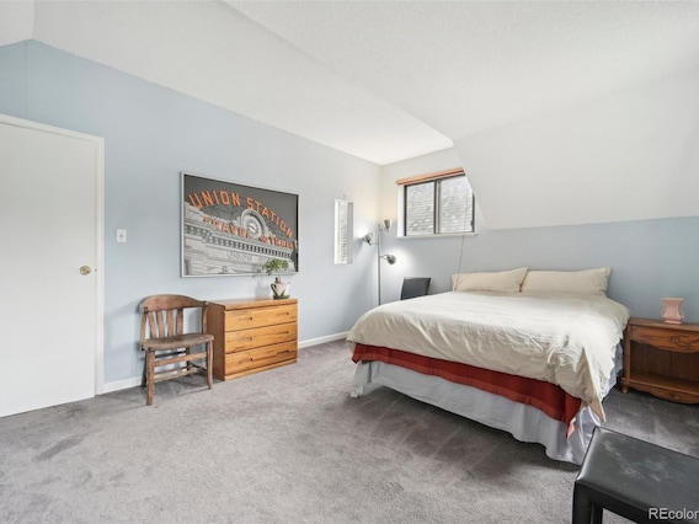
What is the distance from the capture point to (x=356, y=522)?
136 cm

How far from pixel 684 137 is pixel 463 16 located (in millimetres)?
2127

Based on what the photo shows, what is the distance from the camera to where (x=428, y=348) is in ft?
7.31

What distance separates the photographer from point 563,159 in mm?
3157

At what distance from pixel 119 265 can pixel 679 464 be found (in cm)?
337

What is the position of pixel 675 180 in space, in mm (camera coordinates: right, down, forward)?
(2700, -680, 2875)

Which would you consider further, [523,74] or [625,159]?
[625,159]

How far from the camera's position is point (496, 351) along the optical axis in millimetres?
1950

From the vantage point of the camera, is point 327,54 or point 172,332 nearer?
point 327,54

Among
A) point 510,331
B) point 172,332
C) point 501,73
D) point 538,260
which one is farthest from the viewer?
point 538,260

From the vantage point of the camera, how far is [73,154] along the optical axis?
239cm

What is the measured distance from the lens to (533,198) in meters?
3.60

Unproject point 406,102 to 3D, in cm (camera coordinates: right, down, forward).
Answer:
(46, -130, 272)

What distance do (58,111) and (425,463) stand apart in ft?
11.2

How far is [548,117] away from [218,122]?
3.03 meters

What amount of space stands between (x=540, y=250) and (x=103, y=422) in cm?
427

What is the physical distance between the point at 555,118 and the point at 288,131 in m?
2.66

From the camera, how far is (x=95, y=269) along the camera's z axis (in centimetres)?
249

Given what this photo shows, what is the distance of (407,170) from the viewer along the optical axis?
4.88m

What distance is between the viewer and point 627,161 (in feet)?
9.66

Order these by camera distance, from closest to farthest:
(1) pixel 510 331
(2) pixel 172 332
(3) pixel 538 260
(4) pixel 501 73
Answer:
(1) pixel 510 331 → (4) pixel 501 73 → (2) pixel 172 332 → (3) pixel 538 260

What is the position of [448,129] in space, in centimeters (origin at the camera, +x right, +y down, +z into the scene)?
(96, -129, 327)
